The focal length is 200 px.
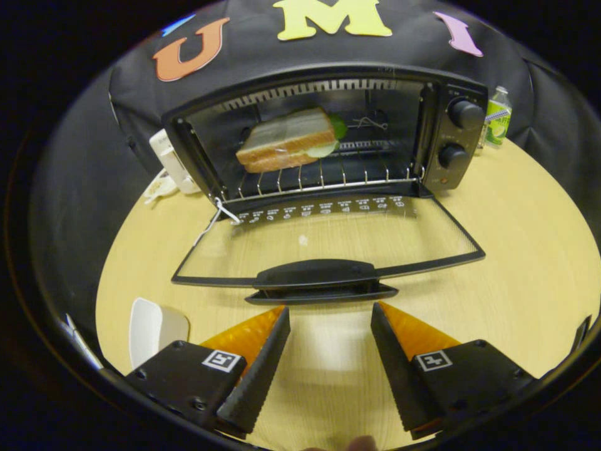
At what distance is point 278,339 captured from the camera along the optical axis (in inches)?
4.39

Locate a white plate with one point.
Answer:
(149, 325)

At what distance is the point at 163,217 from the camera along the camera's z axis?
1.134ft

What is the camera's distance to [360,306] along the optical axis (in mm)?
171

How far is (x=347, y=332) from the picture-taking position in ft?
0.51

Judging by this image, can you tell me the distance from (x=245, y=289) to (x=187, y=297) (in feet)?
0.28

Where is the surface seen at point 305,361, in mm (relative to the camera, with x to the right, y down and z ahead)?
(-2, 137, 140)

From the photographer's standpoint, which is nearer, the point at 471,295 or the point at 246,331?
the point at 246,331

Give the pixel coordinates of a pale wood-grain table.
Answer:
(528, 263)

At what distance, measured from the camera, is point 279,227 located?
9.93 inches

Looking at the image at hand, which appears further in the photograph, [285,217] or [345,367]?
[285,217]

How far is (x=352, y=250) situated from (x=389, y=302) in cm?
7.4

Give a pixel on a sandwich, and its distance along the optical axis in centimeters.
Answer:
(287, 140), 18.3 centimeters

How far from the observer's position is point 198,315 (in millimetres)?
188

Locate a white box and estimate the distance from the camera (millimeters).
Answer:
(172, 161), 296 millimeters

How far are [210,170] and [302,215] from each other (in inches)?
5.36

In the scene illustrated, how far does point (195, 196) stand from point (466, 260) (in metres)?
0.44

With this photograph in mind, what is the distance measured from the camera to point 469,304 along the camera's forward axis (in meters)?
0.13

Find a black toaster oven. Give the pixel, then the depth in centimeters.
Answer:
(327, 144), 18.5 centimeters

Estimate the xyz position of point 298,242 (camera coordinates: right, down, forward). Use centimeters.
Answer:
(-0.2, 2.2, 23.1)

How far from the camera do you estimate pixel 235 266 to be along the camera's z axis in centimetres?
22.0

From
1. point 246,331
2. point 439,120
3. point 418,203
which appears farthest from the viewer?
point 418,203
